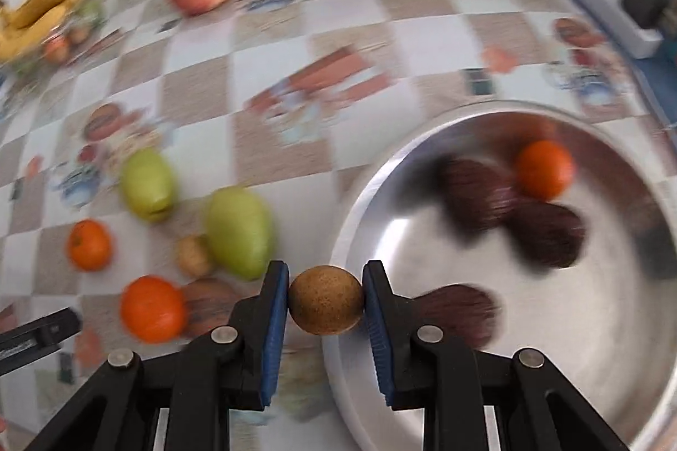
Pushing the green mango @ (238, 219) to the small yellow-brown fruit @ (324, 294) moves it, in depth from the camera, closer
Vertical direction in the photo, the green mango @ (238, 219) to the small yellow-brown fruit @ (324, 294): down.
